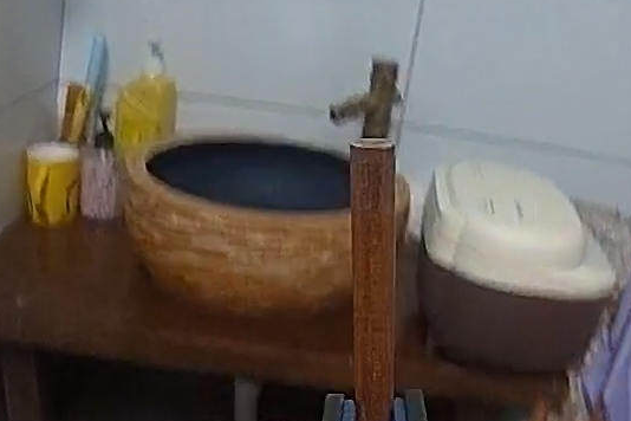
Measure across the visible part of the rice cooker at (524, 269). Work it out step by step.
Real size ~ 23.3 cm
Opposite edges: (420, 256), (615, 281)
Size in pixels = sqrt((615 - 420)**2 + (281 - 256)**2) = 197 px
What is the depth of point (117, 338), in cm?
80.7
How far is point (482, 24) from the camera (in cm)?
118.1
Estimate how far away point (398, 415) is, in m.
0.114
